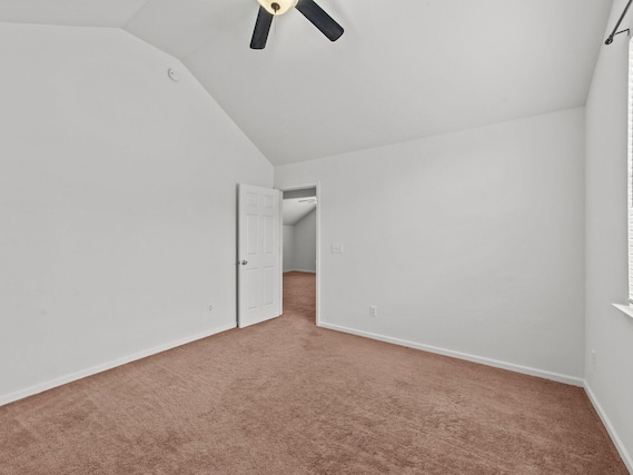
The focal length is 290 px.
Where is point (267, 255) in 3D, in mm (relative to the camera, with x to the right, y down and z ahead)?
(-738, 268, 4404)

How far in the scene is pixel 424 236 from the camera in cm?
328

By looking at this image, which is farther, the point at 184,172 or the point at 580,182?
the point at 184,172

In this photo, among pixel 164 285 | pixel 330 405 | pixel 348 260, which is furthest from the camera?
pixel 348 260

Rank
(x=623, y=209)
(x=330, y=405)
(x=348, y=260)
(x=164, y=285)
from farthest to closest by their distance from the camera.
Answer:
(x=348, y=260), (x=164, y=285), (x=330, y=405), (x=623, y=209)

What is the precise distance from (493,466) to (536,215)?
2.06 meters

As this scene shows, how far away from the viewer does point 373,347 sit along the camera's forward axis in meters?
3.37

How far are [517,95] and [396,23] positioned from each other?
3.99 ft

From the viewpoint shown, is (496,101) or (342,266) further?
(342,266)

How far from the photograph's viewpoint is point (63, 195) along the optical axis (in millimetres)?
2540

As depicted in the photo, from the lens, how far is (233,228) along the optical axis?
403 centimetres

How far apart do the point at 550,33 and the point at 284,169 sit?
3.28 metres

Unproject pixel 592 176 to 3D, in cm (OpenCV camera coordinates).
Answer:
(211, -47, 228)

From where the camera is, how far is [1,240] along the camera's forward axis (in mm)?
2220

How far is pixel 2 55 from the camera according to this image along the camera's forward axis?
223 centimetres

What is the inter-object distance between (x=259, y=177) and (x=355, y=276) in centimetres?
204

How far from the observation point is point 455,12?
2126 mm

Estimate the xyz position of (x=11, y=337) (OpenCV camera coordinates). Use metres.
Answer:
(-2.38, 0.78, 2.26)

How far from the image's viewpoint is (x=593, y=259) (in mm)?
2266

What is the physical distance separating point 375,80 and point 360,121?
1.82ft

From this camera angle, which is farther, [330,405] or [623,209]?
[330,405]

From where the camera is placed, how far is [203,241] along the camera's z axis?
12.0ft

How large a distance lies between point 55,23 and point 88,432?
10.5 feet
